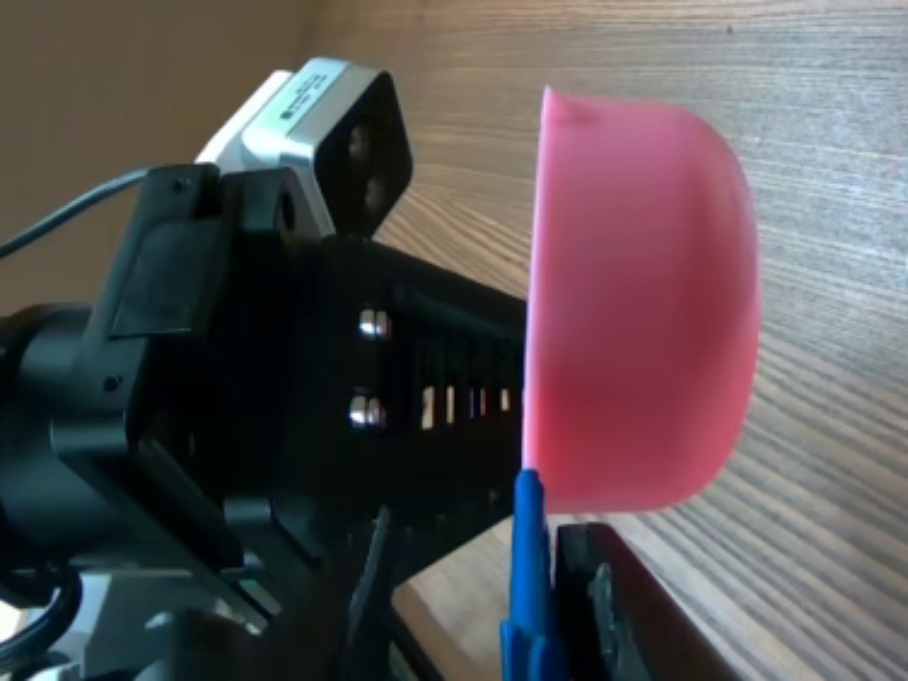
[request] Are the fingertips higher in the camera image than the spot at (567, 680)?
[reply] yes
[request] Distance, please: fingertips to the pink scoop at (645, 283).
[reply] ~4.3 cm
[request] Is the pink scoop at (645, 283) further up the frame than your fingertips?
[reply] yes
